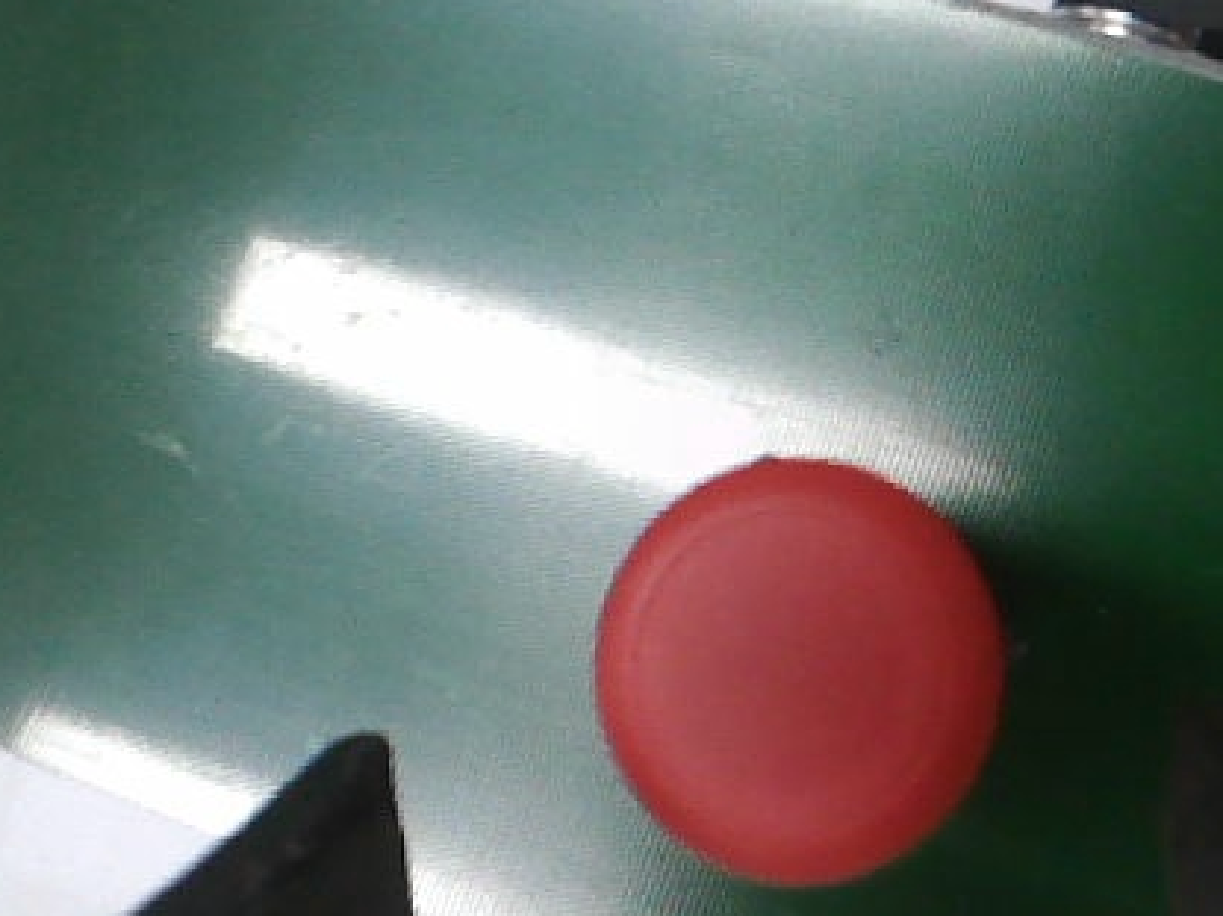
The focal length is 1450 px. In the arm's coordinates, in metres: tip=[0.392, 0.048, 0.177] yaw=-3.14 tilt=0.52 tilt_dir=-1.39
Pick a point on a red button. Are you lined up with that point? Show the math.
Red button: pixel (797, 634)
Spot straight below the gripper: (835, 801)
Gap right in the image ≈ -0.003 m
Gap up in the image ≈ 0.016 m
Image right, in the arm's axes = (cos(yaw), sin(yaw)) = (cos(-3.14), sin(-3.14)) = (-1.000, -0.002)
Image up, in the arm's axes = (-sin(yaw), cos(yaw)) = (0.002, -1.000)
Move = gap right × image right + gap up × image up = -0.003 × (-1.000, -0.002) + 0.016 × (0.002, -1.000) = (0.003, -0.016) m
New position = tip + move = (0.392, 0.048) + (0.003, -0.016) = (0.395, 0.032) m
Distance to move = √(0.003² + (-0.016)²) = 0.016 m
Lined up (within 0.02 m)? 0.016 < 0.02, so yes
